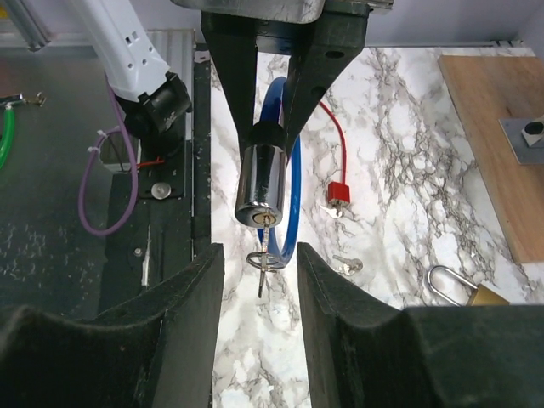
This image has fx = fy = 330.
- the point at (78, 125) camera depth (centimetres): 56.8
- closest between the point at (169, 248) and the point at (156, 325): point at (156, 325)
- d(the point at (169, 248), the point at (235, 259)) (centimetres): 9.7
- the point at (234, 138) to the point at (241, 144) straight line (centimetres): 38.9
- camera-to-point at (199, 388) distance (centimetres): 9.0
